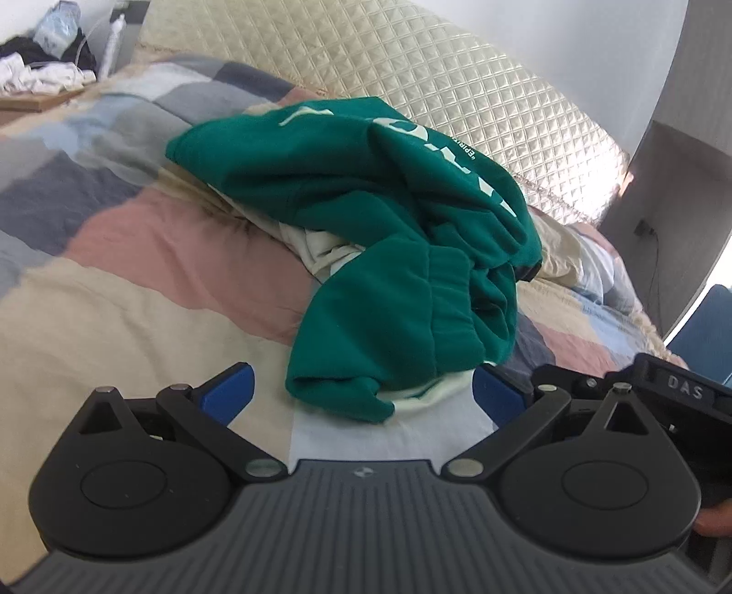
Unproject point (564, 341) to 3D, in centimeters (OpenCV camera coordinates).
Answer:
(31.7, 8.5, 50.2)

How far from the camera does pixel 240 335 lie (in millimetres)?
248

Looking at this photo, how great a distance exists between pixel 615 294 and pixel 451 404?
0.808 m

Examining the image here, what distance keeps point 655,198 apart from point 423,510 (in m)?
1.995

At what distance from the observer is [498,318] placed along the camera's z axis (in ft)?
1.193

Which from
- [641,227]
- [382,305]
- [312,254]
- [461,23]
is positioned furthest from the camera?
[641,227]

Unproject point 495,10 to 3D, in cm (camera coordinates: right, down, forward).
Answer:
(44.0, -98.4, 86.4)

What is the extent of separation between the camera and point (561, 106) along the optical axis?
39.07 inches

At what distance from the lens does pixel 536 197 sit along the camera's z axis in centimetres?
115.9

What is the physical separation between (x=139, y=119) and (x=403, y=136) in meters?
0.437

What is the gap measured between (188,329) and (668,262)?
6.322 ft

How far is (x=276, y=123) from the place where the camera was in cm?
39.4

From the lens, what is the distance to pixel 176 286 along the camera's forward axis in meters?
0.257

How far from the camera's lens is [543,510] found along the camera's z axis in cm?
4.6

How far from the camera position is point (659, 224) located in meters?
1.304

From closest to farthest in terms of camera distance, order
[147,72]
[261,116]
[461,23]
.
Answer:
[261,116]
[147,72]
[461,23]

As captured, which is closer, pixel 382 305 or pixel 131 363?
pixel 131 363

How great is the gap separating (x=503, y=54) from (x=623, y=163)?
0.779 meters

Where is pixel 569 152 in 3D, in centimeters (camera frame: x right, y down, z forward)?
(75.4, -52.0, 108.8)

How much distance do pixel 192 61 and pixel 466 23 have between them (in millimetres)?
878

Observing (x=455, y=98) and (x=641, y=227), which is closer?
(x=455, y=98)

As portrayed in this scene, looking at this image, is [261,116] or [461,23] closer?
[261,116]

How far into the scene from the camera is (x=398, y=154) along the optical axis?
1.148 ft
